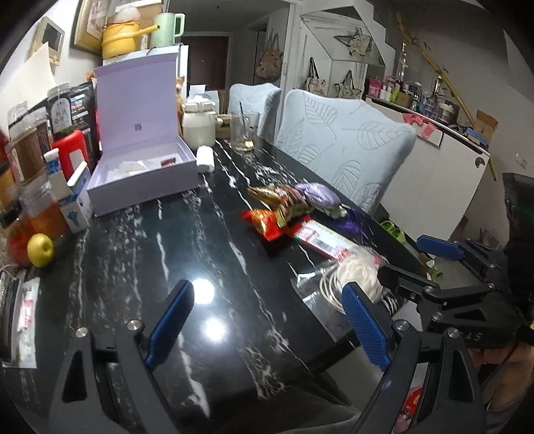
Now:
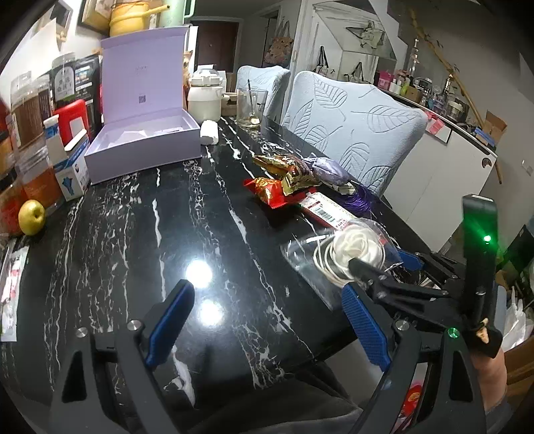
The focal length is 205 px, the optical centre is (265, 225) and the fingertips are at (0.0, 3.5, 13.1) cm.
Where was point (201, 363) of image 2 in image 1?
[213, 382]
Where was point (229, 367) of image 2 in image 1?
[237, 383]
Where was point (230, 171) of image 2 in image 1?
[228, 200]
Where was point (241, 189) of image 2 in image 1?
[239, 220]
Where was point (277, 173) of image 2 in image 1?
[271, 204]
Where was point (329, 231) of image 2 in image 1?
[332, 263]
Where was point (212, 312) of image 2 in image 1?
[219, 338]
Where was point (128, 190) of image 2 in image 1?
[132, 224]
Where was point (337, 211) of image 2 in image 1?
[333, 238]
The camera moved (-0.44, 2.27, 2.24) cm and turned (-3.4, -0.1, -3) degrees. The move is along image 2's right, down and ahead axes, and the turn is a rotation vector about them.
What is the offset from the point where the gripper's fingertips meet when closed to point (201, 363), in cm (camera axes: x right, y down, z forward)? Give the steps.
Same point in image 1: (213, 382)
Lens distortion: too large to triangulate
Depth ≈ 12.3 cm
Right of the camera ≈ -4.8 cm
Down from the camera ≈ 10.3 cm
From the fingertips = (right, down, depth) - fingertips = (-4.8, 10.3, 12.3) - (0.0, 3.5, 13.1) = (-4.8, 6.8, -0.8) cm
Between the fingers? no
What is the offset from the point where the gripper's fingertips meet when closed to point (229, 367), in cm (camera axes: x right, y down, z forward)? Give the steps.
Same point in image 1: (237, 383)
Lens distortion: too large to triangulate
Depth ≈ 12.5 cm
Right of the camera ≈ -2.7 cm
Down from the camera ≈ 10.5 cm
From the fingertips = (right, down, depth) - fingertips = (-2.7, 10.5, 12.5) - (0.0, 3.5, 13.1) = (-2.7, 7.0, -0.6) cm
Between the fingers? no
